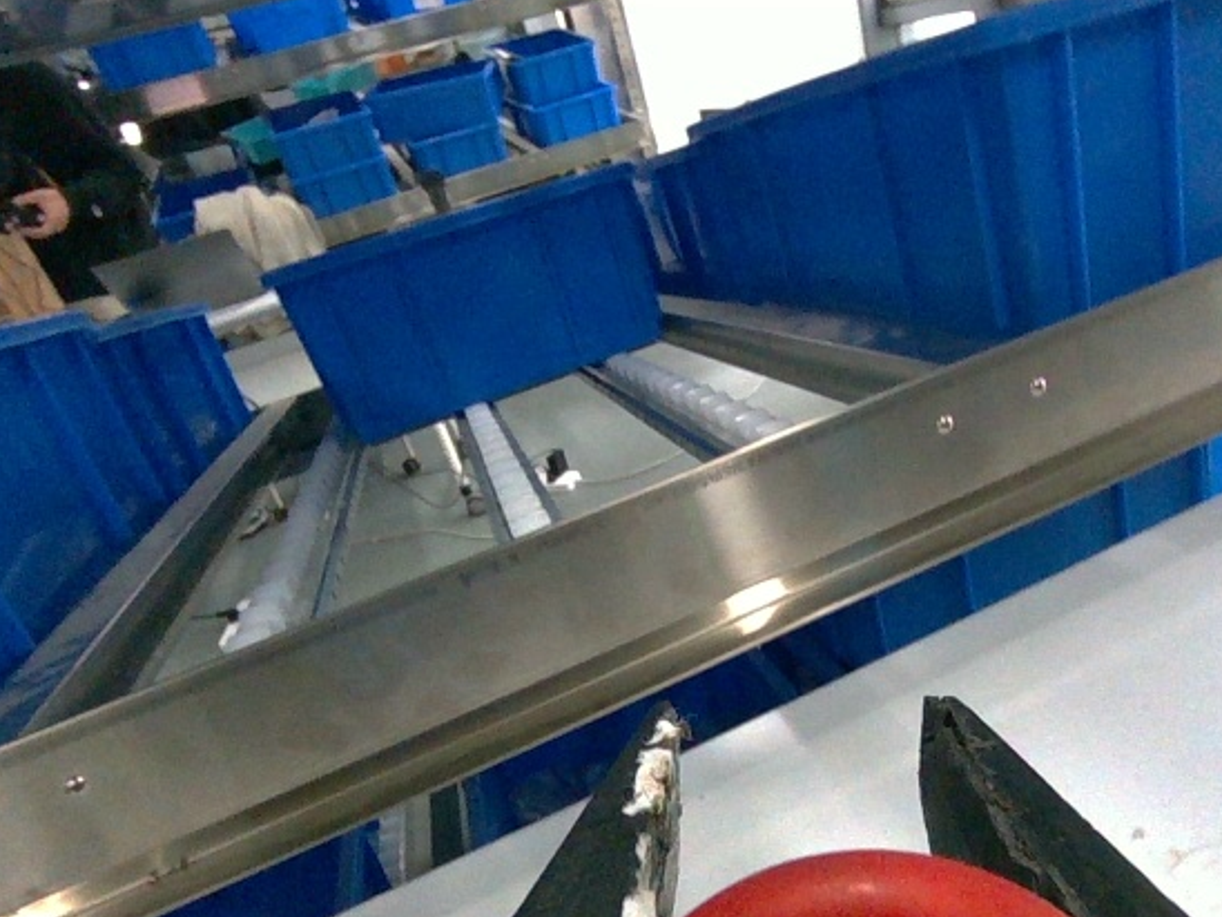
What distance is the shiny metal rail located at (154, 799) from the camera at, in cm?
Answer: Approximately 36.6 cm.
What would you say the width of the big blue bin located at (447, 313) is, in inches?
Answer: Looks like 6.5 in.
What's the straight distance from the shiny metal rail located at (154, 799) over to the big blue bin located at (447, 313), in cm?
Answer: Close to 53.8 cm.
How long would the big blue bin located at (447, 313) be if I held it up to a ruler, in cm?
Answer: 32.1 cm.
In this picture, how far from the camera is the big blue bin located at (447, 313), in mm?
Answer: The depth is 808 mm.
